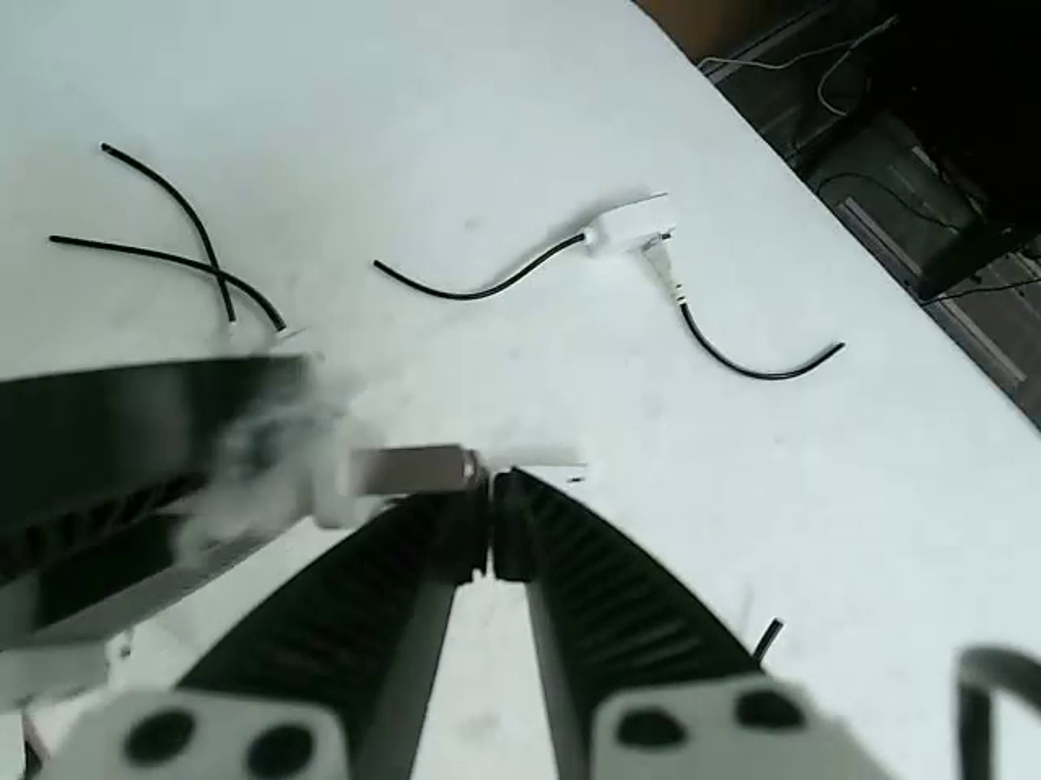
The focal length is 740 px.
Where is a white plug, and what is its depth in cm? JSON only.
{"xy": [623, 228], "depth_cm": 42.8}
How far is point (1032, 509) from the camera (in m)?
0.44
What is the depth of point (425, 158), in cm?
45.0
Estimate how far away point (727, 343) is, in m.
0.44
